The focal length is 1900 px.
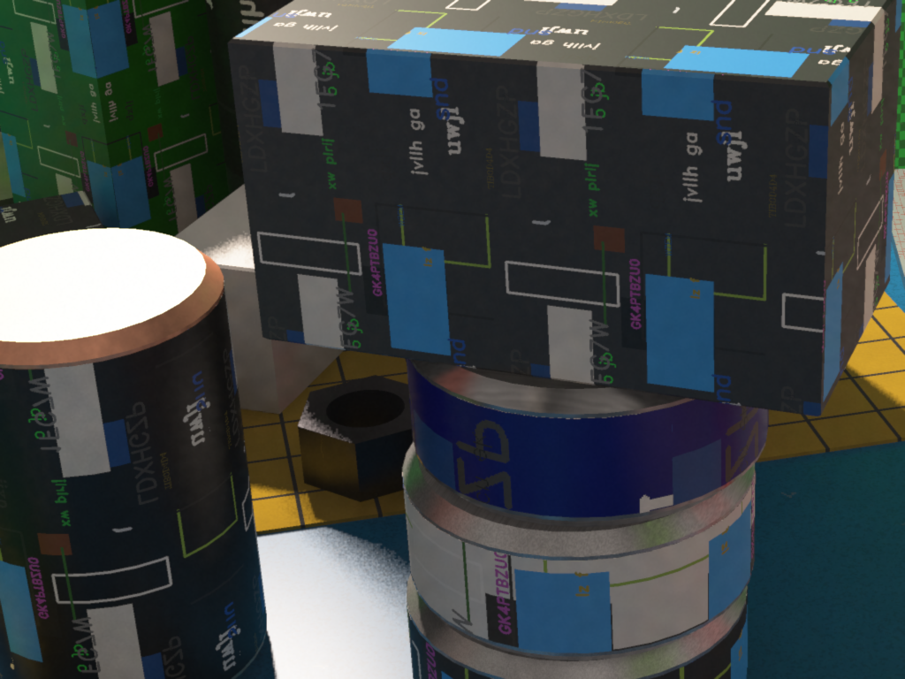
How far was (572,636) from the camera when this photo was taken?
0.432m

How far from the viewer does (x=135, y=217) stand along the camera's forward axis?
730 millimetres

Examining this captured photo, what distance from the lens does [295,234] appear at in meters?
0.425

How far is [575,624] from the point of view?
431 millimetres

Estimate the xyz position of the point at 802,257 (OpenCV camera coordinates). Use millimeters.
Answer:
(69, -16, 378)

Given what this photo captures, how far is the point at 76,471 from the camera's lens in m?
0.448

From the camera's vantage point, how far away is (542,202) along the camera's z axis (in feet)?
1.300

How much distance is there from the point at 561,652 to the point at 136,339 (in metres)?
0.122

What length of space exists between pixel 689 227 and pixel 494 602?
104 millimetres

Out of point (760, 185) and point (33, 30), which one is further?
point (33, 30)

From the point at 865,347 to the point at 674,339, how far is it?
265mm

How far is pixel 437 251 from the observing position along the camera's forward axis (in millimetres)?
412

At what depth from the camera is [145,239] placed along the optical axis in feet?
1.602

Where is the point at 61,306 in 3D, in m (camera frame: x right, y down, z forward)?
(-0.093, -0.008, 0.454)

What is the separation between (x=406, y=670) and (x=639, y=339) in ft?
0.463

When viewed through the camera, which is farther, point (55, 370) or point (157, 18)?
point (157, 18)

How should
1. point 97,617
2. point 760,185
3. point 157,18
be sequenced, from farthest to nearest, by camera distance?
point 157,18 → point 97,617 → point 760,185
